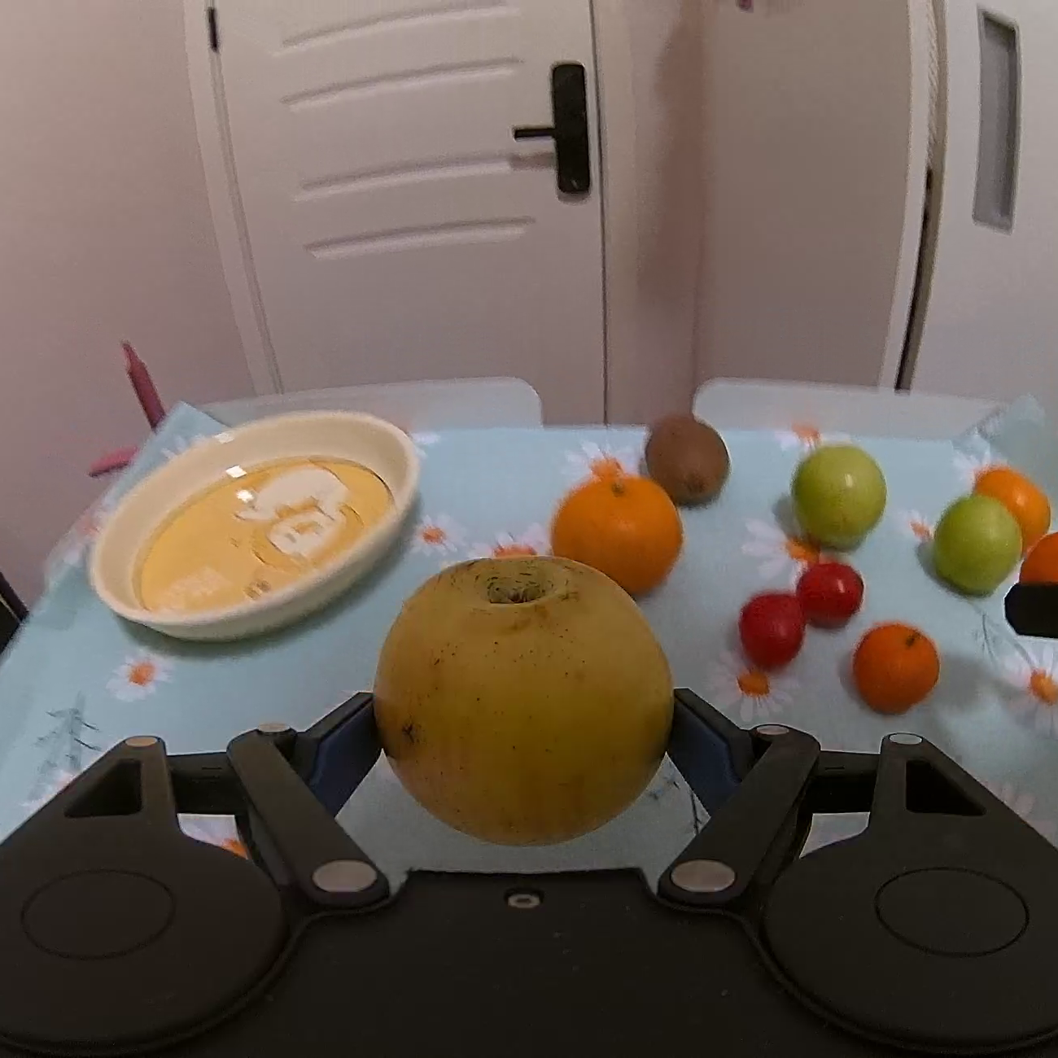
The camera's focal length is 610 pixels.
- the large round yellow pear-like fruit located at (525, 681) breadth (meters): 0.065
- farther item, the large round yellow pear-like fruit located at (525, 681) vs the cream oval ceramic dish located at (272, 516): cream oval ceramic dish
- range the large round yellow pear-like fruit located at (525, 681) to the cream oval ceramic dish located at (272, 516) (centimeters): 28.5
